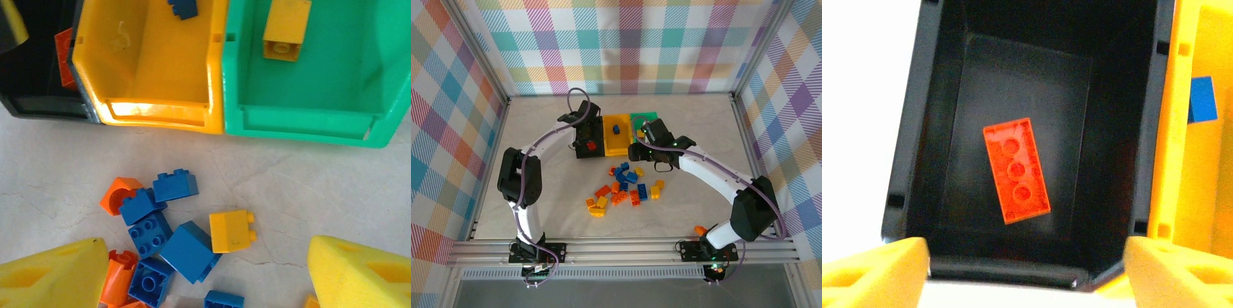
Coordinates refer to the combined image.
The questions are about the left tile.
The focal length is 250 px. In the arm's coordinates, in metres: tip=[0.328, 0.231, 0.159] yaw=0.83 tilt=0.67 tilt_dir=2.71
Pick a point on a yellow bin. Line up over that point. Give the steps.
Yellow bin: at (161, 58)
Going straight down, the gripper lands at: (241, 220)
Gap right in the image ~ -0.078 m
Gap up in the image ~ 0.166 m
Image right, in the arm's axes = (cos(yaw), sin(yaw)) = (cos(0.83), sin(0.83)) = (0.675, 0.738)
Image up, in the arm's axes = (-sin(yaw), cos(yaw)) = (-0.738, 0.675)
Move = gap right * image right + gap up * image up = -0.078 * (0.675, 0.738) + 0.166 * (-0.738, 0.675) = (-0.175, 0.054) m
Goal = tip + move = (0.328, 0.231) + (-0.175, 0.054) = (0.153, 0.285) m
Length of the move = sqrt((-0.175)**2 + 0.054**2) = 0.183 m
Lined up already (within 0.02 m)? 0.183 >= 0.02, so no
